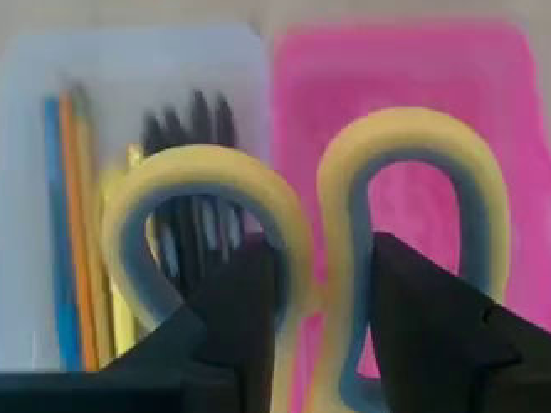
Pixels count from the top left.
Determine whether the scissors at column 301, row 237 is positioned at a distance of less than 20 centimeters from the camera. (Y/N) Y
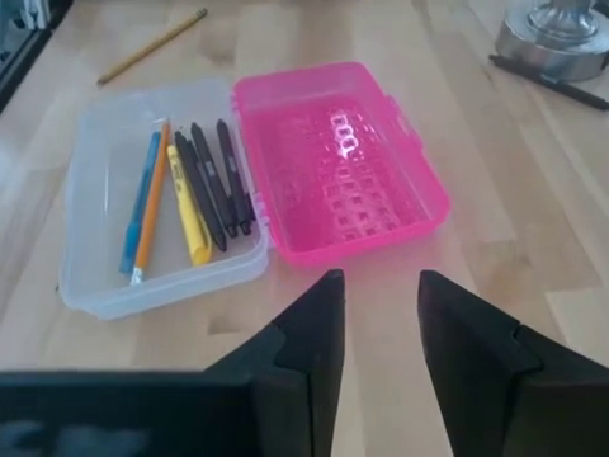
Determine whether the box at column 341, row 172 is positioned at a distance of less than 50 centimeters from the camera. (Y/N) Y
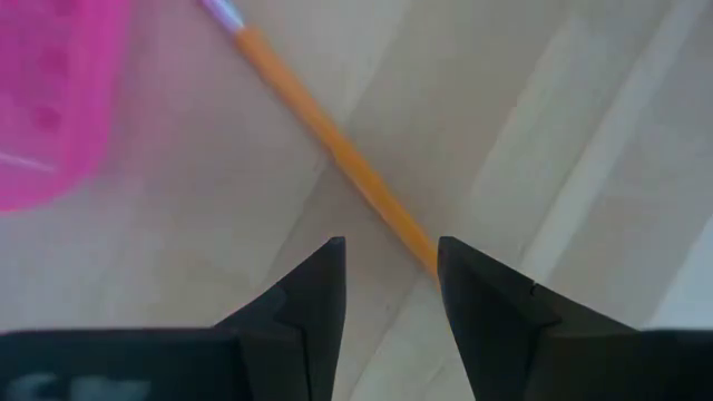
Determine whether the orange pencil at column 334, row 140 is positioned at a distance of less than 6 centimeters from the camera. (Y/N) N
